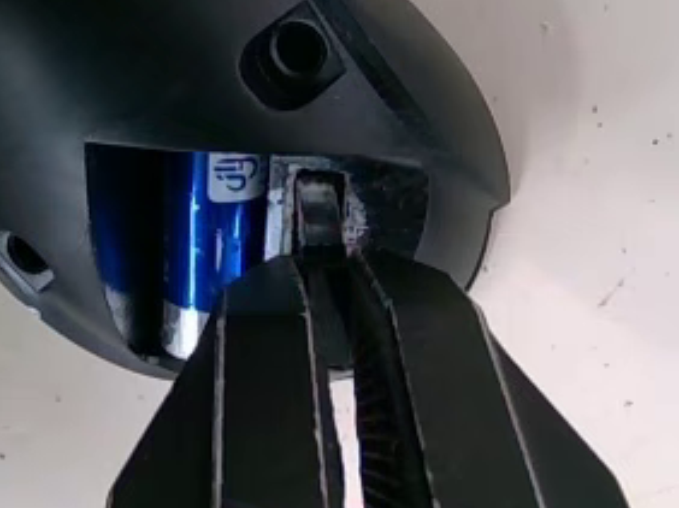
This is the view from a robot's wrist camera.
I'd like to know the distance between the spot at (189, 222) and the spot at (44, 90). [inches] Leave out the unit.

0.9

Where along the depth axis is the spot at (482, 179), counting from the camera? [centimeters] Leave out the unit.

10.4

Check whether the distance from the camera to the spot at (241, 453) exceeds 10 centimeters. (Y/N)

N.

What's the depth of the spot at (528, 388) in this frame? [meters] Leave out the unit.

0.073

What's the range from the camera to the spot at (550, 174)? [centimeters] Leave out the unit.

11.9

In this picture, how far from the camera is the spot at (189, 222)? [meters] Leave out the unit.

0.104

